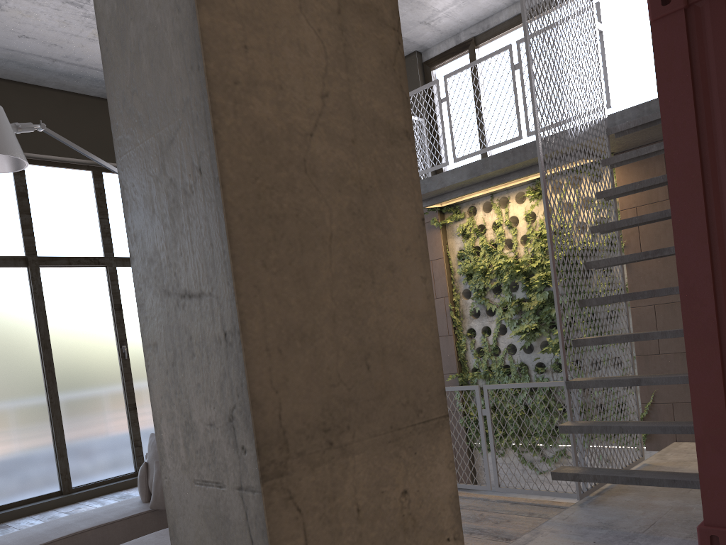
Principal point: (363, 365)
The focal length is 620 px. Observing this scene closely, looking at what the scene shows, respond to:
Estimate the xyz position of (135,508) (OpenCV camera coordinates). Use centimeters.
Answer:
(-177, 111, 484)

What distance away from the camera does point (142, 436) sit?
8501 millimetres

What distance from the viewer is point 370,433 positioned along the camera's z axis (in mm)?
1203

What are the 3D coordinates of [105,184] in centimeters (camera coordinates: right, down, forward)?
(-346, -243, 835)

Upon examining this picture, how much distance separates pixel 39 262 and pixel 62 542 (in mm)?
4570

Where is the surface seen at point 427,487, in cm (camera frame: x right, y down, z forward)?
(14, 26, 132)

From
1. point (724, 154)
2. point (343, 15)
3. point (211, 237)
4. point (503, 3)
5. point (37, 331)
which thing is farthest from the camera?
point (37, 331)

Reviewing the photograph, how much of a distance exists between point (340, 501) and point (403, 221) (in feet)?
1.95

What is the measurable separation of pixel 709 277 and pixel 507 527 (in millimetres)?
2329

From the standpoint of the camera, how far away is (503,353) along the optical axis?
305 inches

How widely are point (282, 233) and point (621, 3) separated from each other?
6908 millimetres

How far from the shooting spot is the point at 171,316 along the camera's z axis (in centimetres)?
114

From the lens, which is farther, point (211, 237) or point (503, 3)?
point (503, 3)

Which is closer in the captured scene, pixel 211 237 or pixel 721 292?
pixel 211 237

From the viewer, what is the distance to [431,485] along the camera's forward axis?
1327mm

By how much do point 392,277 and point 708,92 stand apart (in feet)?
8.99

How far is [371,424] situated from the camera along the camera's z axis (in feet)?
3.96

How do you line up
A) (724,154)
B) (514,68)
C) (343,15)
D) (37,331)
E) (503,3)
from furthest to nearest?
1. (37,331)
2. (503,3)
3. (514,68)
4. (724,154)
5. (343,15)

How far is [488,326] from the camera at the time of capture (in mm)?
7856

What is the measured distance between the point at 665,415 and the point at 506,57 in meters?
4.46

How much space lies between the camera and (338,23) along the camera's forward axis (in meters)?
1.21

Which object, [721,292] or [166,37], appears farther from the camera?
[721,292]

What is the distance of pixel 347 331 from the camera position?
3.86ft
